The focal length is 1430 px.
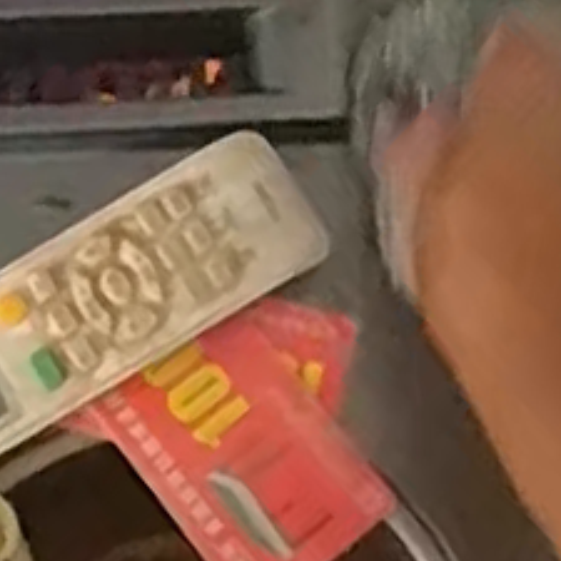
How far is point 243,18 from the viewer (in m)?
0.447

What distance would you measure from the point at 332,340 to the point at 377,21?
3.86 inches

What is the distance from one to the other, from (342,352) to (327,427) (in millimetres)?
23

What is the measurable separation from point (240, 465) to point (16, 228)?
0.328 feet

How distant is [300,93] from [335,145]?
1.9 cm

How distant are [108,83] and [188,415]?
0.376ft

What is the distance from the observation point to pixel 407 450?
0.420 meters

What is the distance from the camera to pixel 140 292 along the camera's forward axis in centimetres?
41.1

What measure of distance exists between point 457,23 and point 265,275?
0.318 feet

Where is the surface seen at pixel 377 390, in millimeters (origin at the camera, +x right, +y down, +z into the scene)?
(29, 32, 423)

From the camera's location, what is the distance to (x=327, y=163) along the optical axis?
1.454 ft

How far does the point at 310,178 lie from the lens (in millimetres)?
445

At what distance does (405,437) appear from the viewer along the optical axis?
421 mm

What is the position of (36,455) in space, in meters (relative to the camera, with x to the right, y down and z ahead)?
(-0.072, 0.051, 0.419)

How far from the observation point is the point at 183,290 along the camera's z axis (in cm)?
41.0

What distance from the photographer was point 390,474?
421mm

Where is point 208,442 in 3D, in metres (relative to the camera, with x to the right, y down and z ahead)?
(-0.021, 0.048, 0.422)

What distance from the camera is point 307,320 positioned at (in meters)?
0.434
